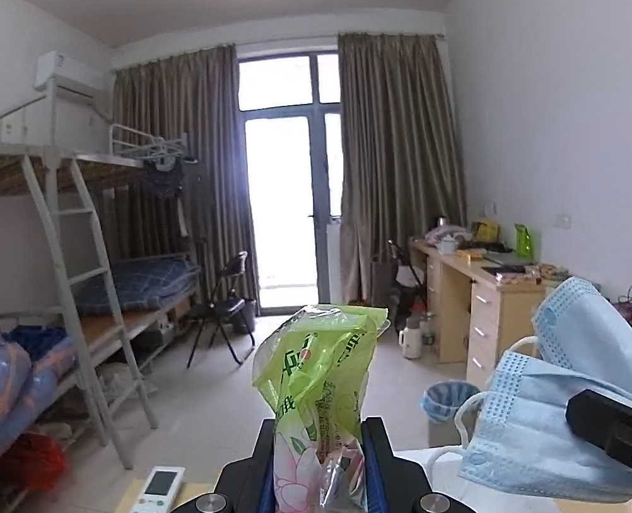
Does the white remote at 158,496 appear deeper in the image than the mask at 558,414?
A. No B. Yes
B.
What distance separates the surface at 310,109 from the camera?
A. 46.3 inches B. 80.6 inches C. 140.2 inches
C.
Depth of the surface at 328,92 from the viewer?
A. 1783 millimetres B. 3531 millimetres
B.
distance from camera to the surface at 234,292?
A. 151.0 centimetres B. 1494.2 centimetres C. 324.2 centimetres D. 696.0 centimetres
C.
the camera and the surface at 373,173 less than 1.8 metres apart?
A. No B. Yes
A.
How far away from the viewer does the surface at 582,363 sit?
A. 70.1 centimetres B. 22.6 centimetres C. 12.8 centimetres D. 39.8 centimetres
C.
